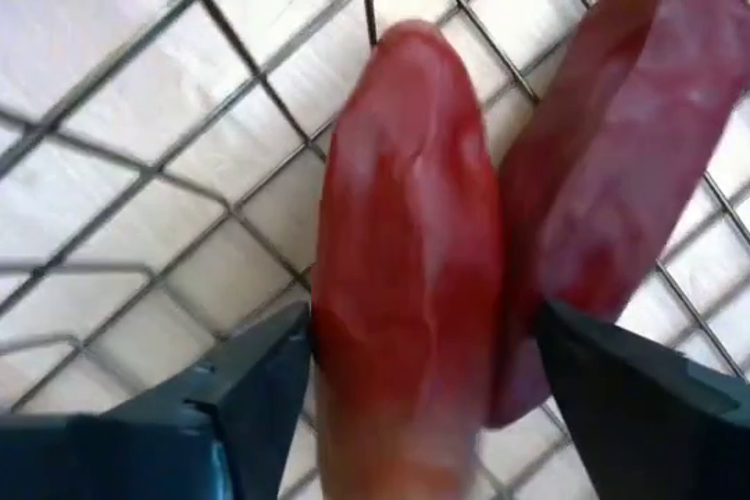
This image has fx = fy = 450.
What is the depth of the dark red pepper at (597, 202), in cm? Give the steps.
Physical span ≈ 4.5 cm
Edge pixels: (507, 154), (666, 239)
Apparent span = √((666 − 507)² + (239 − 154)²) = 180 px
Distance = focal length × physical span / apparent span = 450 × 4.5 / 180 = 11.2 cm
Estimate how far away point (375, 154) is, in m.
0.099
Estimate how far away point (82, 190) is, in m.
0.123
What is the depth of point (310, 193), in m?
0.130
